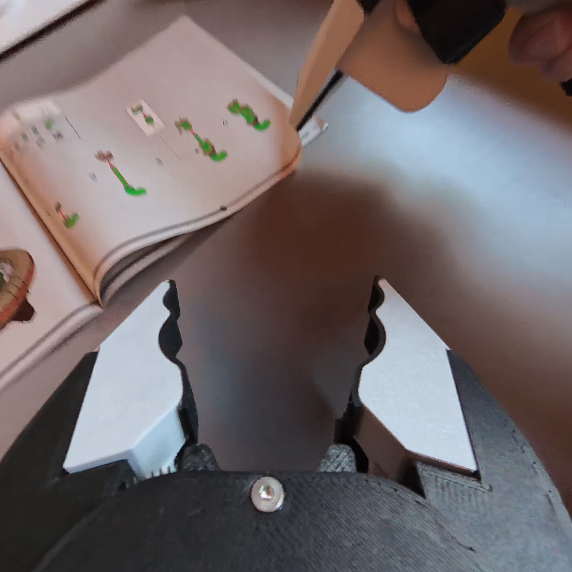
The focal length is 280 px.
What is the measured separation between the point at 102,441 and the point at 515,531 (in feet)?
0.27

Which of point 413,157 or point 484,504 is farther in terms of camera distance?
point 413,157

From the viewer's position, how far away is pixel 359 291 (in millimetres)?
162

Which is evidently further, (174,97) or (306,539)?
(174,97)

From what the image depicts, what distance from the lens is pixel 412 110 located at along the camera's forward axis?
141 mm

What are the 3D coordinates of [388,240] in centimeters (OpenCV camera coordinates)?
(6.1, -2.7, 17.1)

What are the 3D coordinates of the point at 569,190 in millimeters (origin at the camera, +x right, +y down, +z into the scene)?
(168, -56, 175)

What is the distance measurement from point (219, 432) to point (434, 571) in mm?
120

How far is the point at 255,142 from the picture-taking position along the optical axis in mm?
201

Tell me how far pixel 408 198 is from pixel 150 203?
167 millimetres

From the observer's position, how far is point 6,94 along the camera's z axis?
23.2cm

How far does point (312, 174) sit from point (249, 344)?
11.9 cm

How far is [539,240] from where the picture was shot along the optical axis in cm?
16.6

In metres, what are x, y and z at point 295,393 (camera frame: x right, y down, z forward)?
(0.005, 0.058, 0.145)

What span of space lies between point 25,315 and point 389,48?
0.798ft

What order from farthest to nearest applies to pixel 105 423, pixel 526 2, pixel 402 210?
pixel 402 210, pixel 526 2, pixel 105 423

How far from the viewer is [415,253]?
168 millimetres

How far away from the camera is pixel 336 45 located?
0.13 meters

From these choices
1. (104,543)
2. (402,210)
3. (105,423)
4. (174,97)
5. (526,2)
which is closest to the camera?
(104,543)

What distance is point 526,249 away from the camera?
16.4 centimetres

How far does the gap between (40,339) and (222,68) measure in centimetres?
23.5

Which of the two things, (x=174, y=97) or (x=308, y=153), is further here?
(x=174, y=97)

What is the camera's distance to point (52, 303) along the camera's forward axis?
0.542 feet
